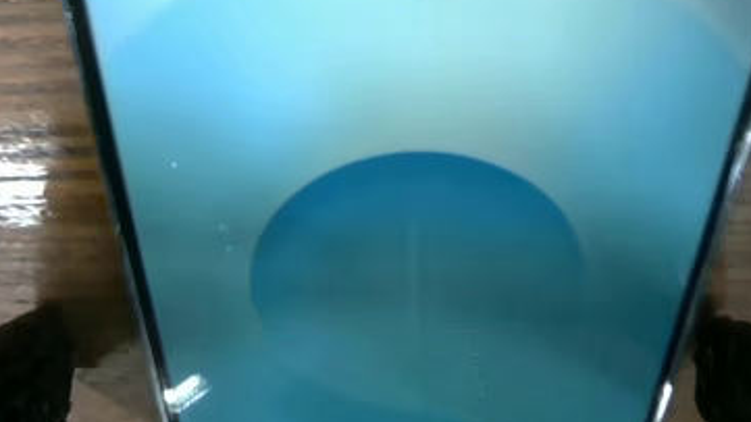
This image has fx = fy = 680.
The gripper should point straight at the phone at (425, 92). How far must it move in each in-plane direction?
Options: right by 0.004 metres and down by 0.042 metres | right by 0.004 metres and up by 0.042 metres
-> right by 0.004 metres and up by 0.042 metres
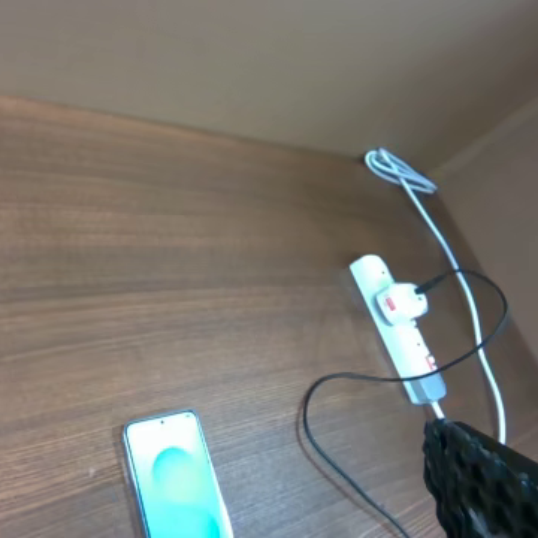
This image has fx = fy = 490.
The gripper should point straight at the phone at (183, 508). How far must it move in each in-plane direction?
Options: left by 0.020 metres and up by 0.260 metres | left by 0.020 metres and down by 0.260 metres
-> left by 0.020 metres and down by 0.260 metres
